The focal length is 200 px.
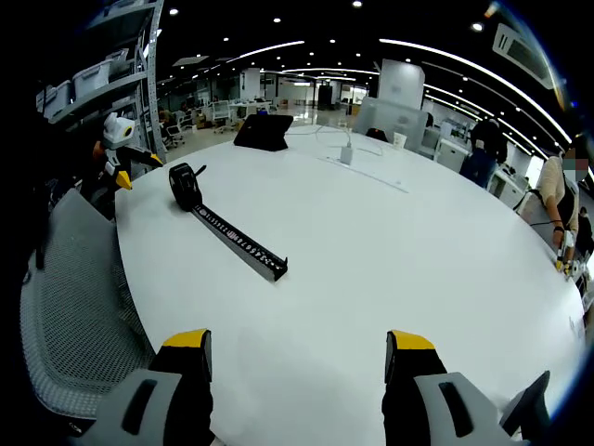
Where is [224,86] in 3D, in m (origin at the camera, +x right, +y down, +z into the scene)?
(-2.237, -4.411, 4.264)

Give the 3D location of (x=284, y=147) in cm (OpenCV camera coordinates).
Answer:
(-5.1, -29.9, 61.4)

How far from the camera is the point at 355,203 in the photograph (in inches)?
14.71

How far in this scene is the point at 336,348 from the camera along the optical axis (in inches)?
6.83

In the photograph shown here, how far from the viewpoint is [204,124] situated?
12.650ft

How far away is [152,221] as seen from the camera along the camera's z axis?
317 mm

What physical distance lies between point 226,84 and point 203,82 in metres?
0.725

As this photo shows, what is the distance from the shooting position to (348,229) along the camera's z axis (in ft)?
1.025

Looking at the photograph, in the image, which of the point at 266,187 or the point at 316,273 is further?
the point at 266,187

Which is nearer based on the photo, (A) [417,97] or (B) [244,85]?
(A) [417,97]

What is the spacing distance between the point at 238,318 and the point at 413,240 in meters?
0.297

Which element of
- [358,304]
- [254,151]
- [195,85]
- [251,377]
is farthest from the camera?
[195,85]

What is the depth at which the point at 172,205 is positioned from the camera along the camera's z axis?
35.8 cm

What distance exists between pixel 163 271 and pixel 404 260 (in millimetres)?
355

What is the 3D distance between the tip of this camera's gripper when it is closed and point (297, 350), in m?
0.070

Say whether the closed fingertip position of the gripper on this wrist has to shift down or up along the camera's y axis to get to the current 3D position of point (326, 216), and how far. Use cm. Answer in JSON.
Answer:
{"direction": "up", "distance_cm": 9.6}

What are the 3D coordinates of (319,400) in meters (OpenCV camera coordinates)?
(0.018, 0.151, 0.132)

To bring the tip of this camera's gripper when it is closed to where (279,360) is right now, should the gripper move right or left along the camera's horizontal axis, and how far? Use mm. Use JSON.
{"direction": "left", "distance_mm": 23}

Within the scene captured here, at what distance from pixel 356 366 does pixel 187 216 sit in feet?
1.190

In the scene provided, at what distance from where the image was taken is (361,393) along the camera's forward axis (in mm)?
136

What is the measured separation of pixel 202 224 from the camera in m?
0.311

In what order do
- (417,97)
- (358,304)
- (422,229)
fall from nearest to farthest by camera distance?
(358,304), (422,229), (417,97)

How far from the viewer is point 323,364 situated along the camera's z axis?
0.161 m

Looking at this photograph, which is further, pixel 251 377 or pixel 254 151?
pixel 254 151

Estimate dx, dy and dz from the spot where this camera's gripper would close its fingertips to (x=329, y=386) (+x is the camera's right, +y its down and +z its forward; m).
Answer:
(0.023, 0.080, 0.018)

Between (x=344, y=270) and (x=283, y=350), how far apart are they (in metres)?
0.128

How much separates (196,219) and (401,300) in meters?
0.352
